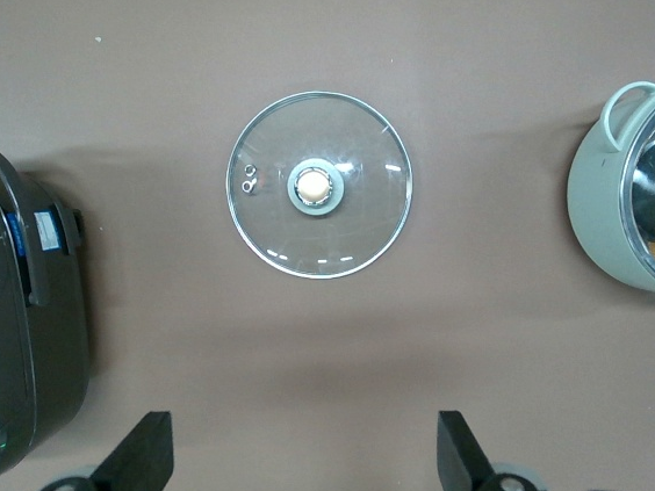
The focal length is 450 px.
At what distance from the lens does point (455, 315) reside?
1.947ft

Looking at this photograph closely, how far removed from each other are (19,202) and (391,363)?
47.4 centimetres

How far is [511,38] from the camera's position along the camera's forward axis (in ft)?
1.830

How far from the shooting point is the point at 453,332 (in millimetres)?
596

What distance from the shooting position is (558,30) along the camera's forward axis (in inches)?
21.80

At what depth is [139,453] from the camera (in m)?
0.125

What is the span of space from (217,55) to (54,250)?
0.311 metres

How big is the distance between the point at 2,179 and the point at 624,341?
2.492 ft

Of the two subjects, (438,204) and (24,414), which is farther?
(438,204)

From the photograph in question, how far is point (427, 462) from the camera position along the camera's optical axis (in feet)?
2.013

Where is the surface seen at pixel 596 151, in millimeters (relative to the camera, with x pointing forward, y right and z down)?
(489, 296, -104)

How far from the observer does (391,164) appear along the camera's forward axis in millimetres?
581

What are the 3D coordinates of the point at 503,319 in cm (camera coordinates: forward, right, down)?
(59.0, 23.3, 9.9)

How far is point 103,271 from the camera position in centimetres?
61.7

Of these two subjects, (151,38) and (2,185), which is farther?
(151,38)

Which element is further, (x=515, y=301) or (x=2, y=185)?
(x=515, y=301)

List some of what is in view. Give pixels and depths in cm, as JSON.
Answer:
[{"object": "lid", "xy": [354, 217], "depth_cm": 59.0}]

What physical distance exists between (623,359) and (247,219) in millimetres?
531
